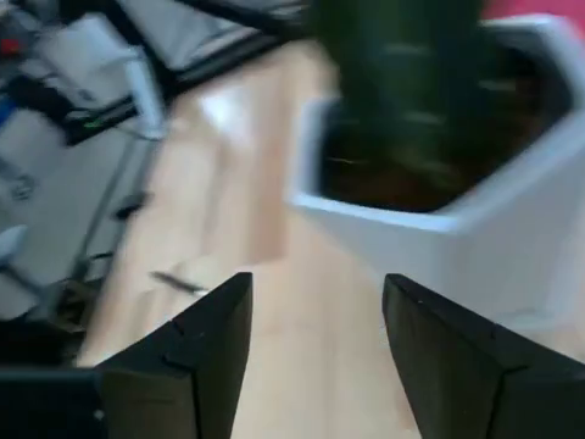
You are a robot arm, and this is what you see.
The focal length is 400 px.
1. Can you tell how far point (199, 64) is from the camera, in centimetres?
70.8 centimetres
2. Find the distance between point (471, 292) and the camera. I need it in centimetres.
19.1 centimetres
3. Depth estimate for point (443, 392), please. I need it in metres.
0.074 metres
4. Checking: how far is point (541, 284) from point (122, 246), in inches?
17.5 inches
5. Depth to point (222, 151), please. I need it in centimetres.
51.8 centimetres
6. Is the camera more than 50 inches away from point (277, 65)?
nope
